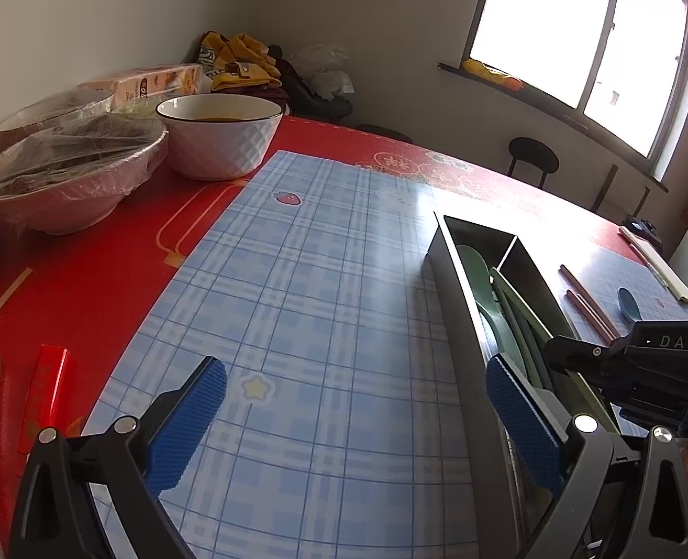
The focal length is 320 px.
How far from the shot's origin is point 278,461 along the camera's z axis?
0.434 ft

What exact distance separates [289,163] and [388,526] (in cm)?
38.6

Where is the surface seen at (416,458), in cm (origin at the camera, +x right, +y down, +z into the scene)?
(3.7, 9.3, 14.6)

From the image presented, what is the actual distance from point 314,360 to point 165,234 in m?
0.164

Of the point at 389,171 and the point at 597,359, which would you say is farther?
the point at 389,171

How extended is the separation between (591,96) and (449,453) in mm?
1791

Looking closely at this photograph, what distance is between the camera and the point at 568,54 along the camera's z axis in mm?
959

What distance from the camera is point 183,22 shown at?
560 mm

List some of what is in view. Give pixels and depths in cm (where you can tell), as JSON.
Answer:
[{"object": "box", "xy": [461, 272], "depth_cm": 20.9}, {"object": "white bowl", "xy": [219, 136], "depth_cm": 26.8}, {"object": "red stick", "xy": [46, 398]}, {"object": "black stool", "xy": [534, 153], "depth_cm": 110.6}]

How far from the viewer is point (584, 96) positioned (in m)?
1.064

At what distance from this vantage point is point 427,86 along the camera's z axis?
1076 mm

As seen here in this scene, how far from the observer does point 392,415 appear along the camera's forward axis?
163mm

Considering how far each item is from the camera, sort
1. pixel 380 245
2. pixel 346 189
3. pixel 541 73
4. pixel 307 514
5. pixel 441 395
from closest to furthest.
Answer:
pixel 307 514 → pixel 441 395 → pixel 380 245 → pixel 346 189 → pixel 541 73

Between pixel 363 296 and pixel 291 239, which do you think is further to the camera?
pixel 291 239

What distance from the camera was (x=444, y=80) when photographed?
1.052m

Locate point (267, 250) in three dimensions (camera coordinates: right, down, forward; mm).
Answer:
(-60, -22, 248)

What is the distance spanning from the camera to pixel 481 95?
106.6 cm

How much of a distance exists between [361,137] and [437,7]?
90.0 cm
